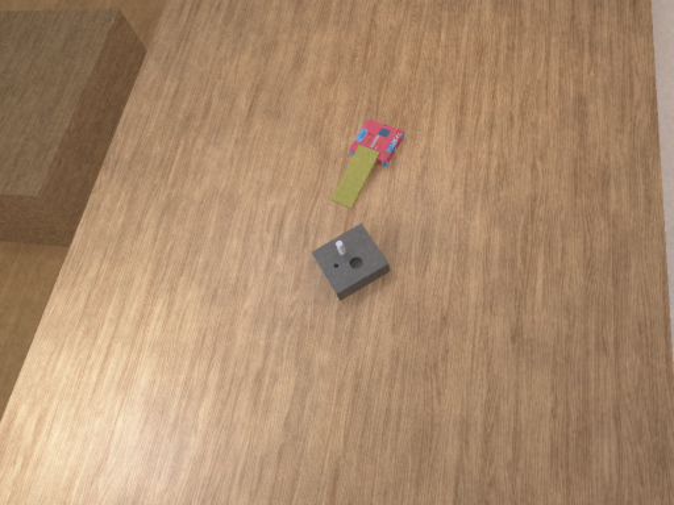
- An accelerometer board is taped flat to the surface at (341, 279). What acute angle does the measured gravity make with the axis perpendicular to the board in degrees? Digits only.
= 0
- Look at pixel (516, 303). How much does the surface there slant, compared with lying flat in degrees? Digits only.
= 0
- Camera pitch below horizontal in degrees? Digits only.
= 63
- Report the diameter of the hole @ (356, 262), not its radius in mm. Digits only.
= 22
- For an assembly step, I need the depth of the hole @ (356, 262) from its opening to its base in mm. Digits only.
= 12
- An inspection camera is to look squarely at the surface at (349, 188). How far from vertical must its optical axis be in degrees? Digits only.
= 10
